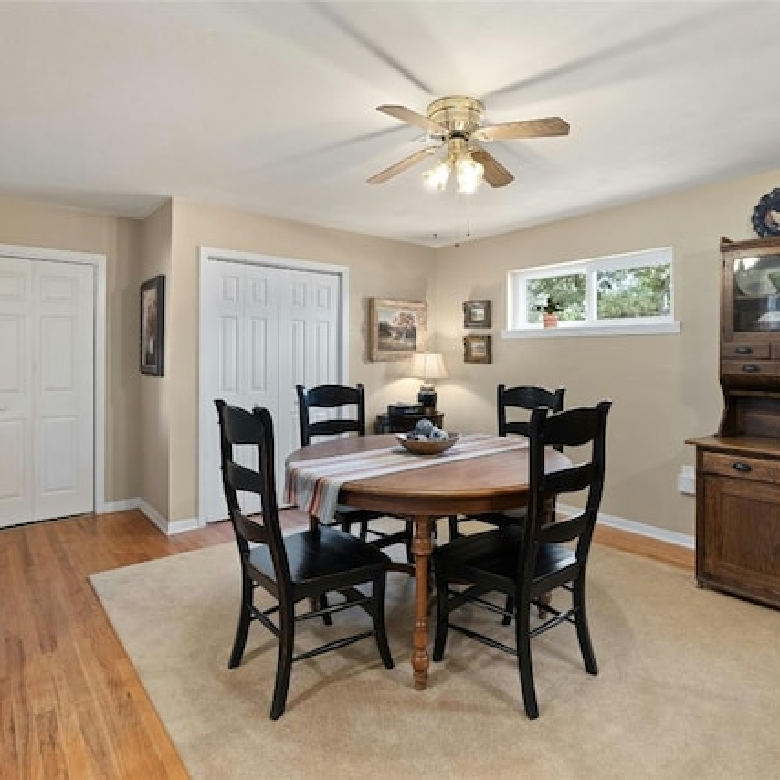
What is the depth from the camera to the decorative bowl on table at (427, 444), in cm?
258.2
